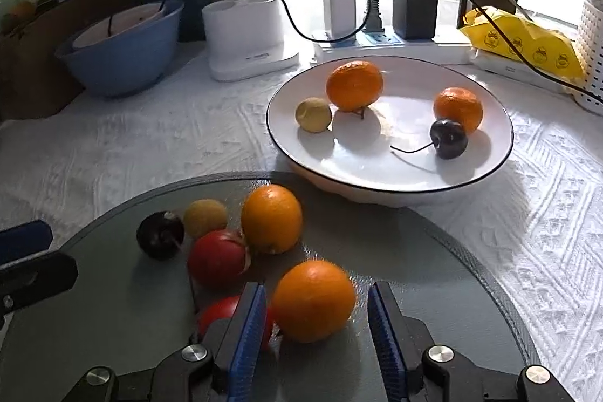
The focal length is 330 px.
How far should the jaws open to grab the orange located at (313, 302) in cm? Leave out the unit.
3.6

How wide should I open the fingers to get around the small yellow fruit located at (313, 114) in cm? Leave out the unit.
2.6

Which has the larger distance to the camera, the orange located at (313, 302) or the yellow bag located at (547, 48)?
yellow bag

